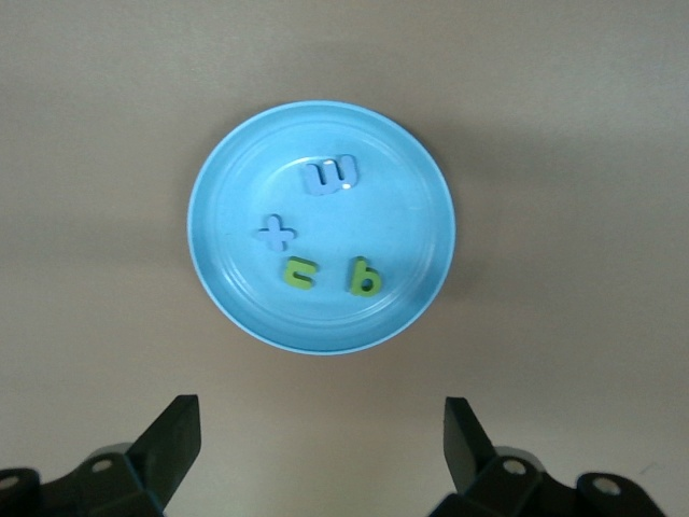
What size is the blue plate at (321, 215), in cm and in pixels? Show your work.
Actual size ~ 19.7 cm
Edges: (188, 227), (454, 227)
Apparent size = 454 - 188 = 266 px
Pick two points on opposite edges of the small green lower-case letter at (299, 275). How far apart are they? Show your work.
Actual size ~ 2.4 cm
Edges: (296, 286), (304, 259)
Apparent size = sqrt((304 - 296)**2 + (286 - 259)**2) = 28 px
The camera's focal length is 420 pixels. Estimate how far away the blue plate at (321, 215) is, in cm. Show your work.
Depth = focal length * actual size / apparent size = 420 * 19.7 / 266 = 31.1 cm
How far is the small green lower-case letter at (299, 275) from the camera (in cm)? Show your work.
Depth = focal length * actual size / apparent size = 420 * 2.4 / 28 = 36.0 cm
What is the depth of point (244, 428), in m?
0.415
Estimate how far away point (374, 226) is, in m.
0.332
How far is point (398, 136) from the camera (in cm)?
28.8
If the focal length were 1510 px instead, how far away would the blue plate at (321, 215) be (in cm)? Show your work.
Depth = focal length * actual size / apparent size = 1510 * 19.7 / 266 = 111.8 cm
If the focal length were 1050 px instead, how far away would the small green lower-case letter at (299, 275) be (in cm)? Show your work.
Depth = focal length * actual size / apparent size = 1050 * 2.4 / 28 = 90.0 cm
